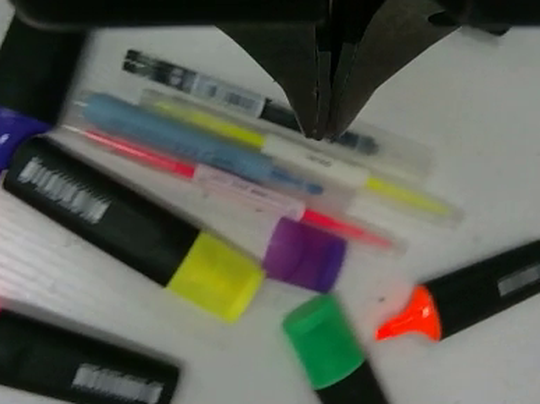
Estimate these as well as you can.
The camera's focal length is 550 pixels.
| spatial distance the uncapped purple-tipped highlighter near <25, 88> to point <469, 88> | 19.1 cm |
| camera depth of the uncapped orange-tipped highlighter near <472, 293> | 24.5 cm |
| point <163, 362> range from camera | 22.8 cm |
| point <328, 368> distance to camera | 23.0 cm |
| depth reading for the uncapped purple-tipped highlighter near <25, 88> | 20.5 cm |
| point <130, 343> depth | 23.0 cm |
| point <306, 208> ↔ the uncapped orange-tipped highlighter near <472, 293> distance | 8.5 cm |
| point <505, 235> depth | 26.4 cm |
